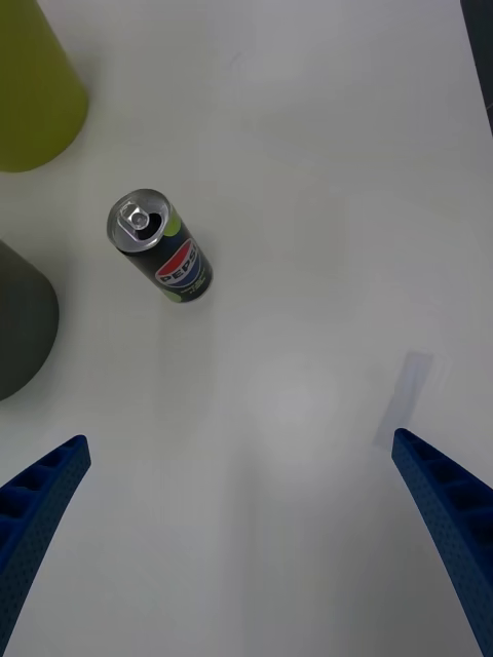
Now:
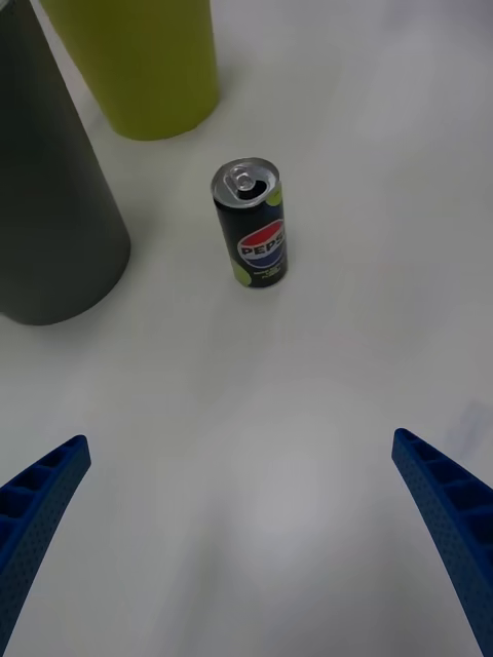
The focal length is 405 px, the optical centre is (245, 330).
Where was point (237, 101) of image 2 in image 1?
[107, 97]
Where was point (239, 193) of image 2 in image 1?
[137, 233]
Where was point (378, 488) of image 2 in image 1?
[348, 453]
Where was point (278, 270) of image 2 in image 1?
[204, 280]
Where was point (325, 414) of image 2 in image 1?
[286, 403]
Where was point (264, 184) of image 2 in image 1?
[158, 216]
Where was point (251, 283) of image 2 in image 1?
[182, 300]
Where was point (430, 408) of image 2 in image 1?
[374, 367]
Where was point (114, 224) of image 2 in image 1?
[30, 284]
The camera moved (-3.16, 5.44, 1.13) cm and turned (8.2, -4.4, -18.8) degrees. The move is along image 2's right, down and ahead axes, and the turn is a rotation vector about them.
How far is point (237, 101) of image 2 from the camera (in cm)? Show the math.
In image 1: (107, 97)
Lens distortion: small
Without the rotation = (107, 97) rotated by (-8.2, 4.4, 18.8) degrees = (215, 147)
Parallax in y = 147 - 101 = 46 px
Pixels from centre = 147 - 330 = -183 px
Depth = (focal length * move down - pixels from centre * move ahead) / parallax = (405 * 5.44 - (-183) * 1.13) / 46 = (2203.2 - (-206.79)) / 46 = 2409.99 / 46 = 52.4 cm
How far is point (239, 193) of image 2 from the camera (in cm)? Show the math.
In image 1: (137, 233)
Lens distortion: small
Without the rotation = (137, 233) rotated by (-8.2, 4.4, 18.8) degrees = (198, 269)
Parallax in y = 269 - 193 = 76 px
Pixels from centre = 269 - 330 = -61 px
Depth = (focal length * move down - pixels from centre * move ahead) / parallax = (405 * 5.44 - (-61) * 1.13) / 76 = (2203.2 - (-68.93)) / 76 = 2272.13 / 76 = 29.9 cm
